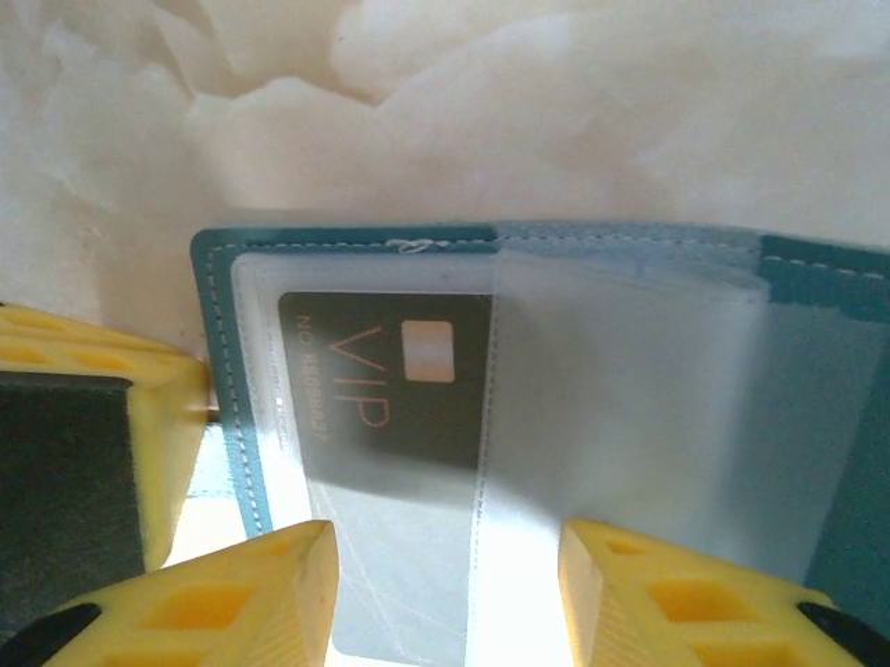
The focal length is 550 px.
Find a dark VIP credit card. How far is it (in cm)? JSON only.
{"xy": [384, 367], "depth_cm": 9.6}
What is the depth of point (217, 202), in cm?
10.3
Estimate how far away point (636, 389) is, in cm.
9.1
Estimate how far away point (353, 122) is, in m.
0.093
